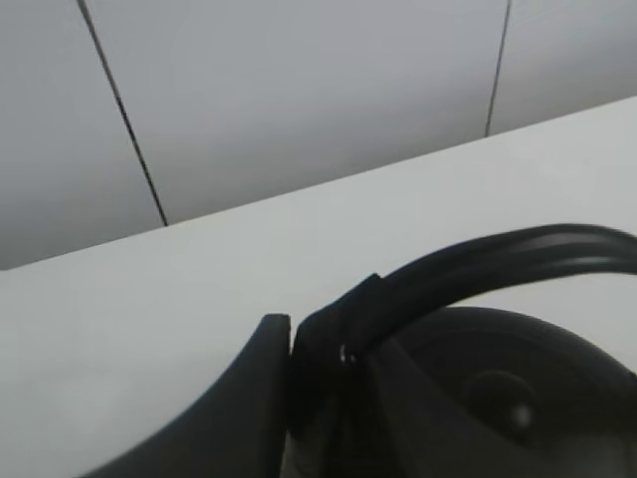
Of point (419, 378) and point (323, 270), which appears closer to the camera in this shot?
point (419, 378)

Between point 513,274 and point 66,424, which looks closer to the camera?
point 513,274

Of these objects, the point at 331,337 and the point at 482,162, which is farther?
the point at 482,162

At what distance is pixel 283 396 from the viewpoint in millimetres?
93

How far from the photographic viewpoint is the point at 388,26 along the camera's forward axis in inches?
18.40

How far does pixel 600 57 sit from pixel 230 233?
1.559 ft

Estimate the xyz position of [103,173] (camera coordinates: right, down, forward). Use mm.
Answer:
(-198, -40, 458)

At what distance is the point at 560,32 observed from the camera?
53.9 centimetres

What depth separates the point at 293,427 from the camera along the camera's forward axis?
10.5 centimetres

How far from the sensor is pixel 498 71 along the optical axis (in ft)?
1.775

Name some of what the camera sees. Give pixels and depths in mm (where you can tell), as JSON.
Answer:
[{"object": "lid knob", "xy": [503, 393]}, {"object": "handle", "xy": [498, 254], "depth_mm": 87}]

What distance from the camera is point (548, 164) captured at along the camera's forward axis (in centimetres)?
48.4

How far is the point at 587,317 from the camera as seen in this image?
1.141 ft

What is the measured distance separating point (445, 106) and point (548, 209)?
170 millimetres

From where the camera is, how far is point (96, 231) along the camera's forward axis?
491 mm

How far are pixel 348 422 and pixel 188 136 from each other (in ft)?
1.329

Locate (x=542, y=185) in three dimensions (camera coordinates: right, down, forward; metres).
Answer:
(0.210, -0.029, 0.460)

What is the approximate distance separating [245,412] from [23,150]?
1.413ft
